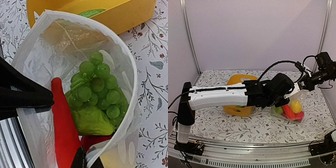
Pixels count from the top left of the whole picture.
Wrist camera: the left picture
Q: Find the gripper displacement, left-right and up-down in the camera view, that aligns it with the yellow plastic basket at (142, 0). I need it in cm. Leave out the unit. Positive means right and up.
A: (11.8, 8.0)
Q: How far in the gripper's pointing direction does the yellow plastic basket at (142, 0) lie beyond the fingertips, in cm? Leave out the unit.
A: 27.1
